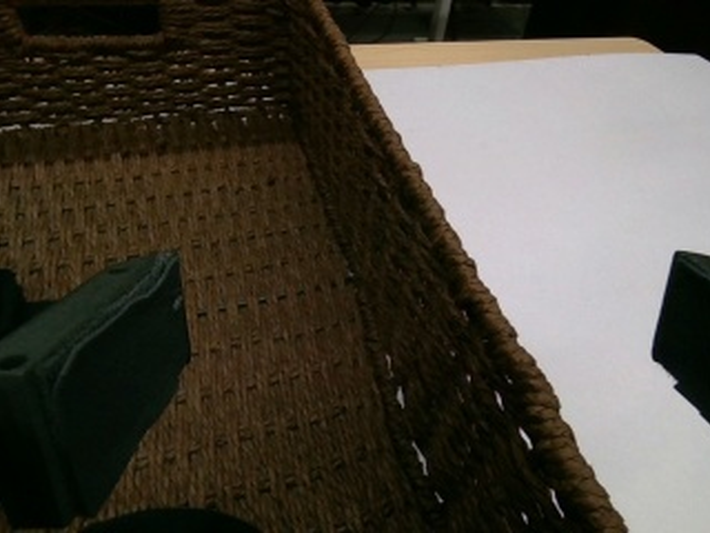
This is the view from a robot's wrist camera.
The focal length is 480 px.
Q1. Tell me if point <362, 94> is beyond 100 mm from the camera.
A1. yes

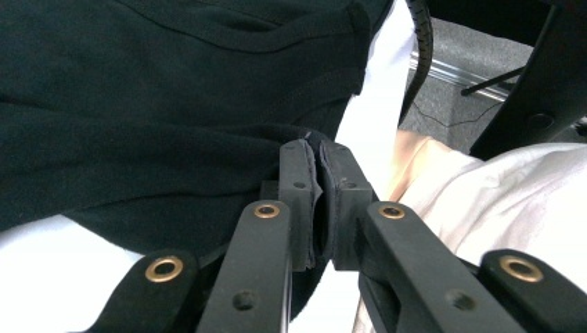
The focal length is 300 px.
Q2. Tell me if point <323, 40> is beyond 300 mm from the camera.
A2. no

